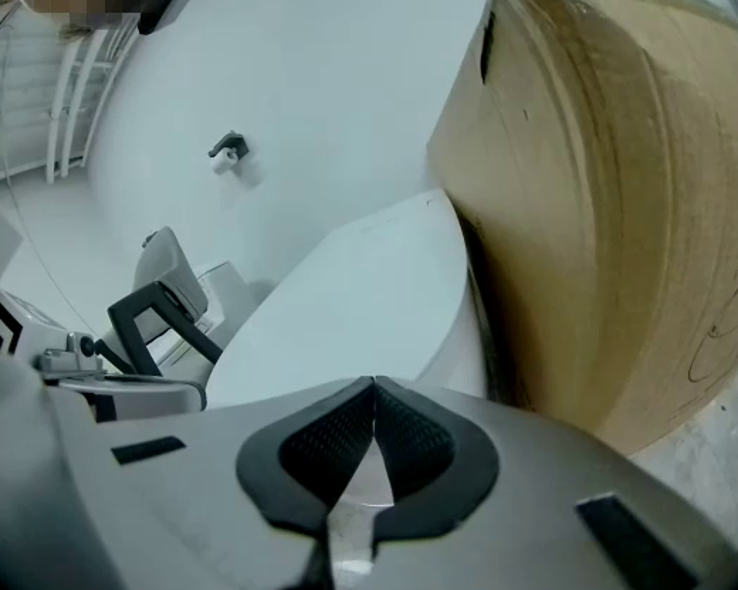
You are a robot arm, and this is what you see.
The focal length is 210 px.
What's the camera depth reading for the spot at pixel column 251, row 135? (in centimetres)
Estimated at 74.3 centimeters.
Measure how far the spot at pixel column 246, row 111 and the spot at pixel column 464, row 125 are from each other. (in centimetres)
Just about 104.9 centimeters.
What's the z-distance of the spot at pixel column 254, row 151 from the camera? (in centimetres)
The depth is 78.2 centimeters.
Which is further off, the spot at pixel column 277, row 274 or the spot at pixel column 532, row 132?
The spot at pixel column 277, row 274 is further away.
